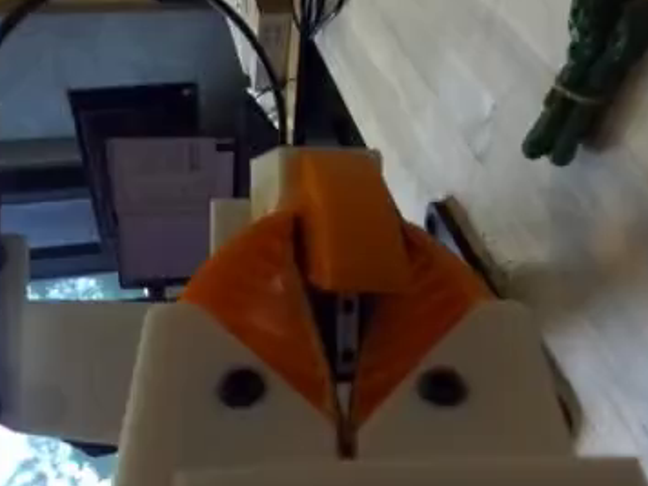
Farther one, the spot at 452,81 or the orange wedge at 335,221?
spot at 452,81
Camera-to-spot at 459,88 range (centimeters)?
46.0
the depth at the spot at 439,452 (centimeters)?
11.1
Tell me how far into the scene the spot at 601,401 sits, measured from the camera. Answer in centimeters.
34.1
